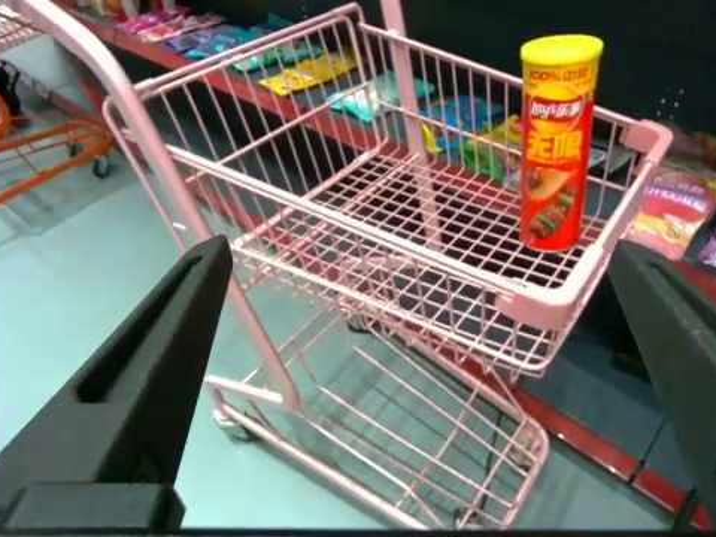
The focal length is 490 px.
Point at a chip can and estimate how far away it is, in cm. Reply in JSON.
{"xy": [561, 142], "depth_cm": 44.7}
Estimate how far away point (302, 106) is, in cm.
100.9
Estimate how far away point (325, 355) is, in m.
1.113
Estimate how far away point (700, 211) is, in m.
0.687
